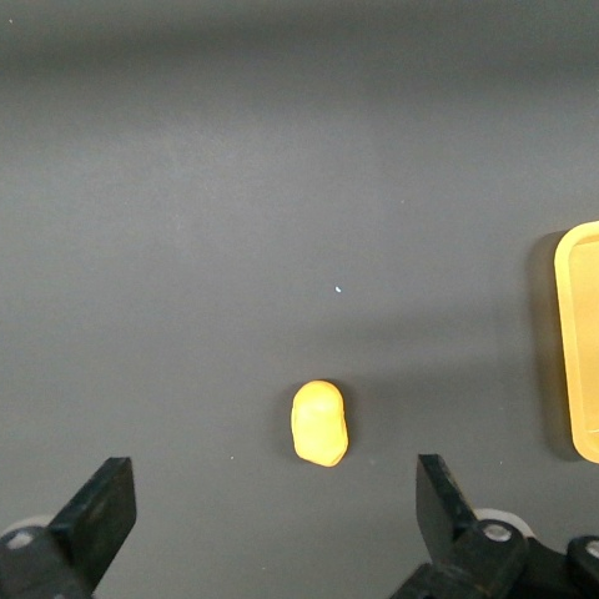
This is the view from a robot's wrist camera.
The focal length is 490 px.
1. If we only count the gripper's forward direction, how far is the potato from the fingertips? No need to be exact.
About 318mm, forward only.
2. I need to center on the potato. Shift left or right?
Right!
